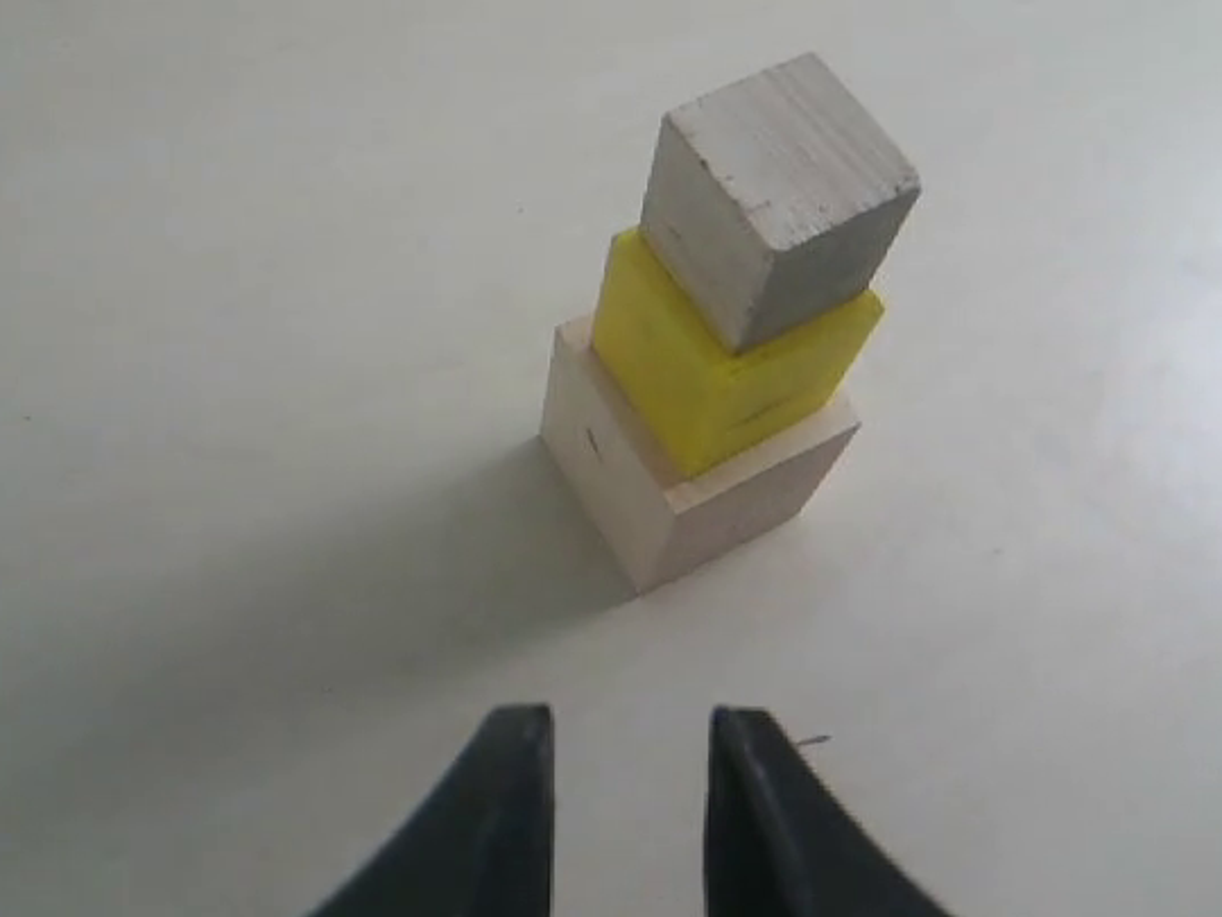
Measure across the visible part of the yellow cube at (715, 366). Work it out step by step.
Actual size ≈ 8.0 cm
Endpoints: (593, 334), (829, 396)
Apparent size = √((829 - 593)² + (396 - 334)²) = 244 px
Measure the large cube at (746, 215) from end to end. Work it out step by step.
Actual size ≈ 6.6 cm
Endpoints: (670, 272), (874, 122)
Apparent size = √((874 - 670)² + (272 - 122)²) = 253 px
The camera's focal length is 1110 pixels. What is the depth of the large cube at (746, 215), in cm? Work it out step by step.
Distance from the camera = focal length × actual size / apparent size = 1110 × 6.6 / 253 = 29.0 cm
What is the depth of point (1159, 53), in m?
0.610
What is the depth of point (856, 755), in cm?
41.3
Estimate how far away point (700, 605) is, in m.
0.431
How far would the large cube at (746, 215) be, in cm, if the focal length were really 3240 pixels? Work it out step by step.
Distance from the camera = focal length × actual size / apparent size = 3240 × 6.6 / 253 = 84.5 cm
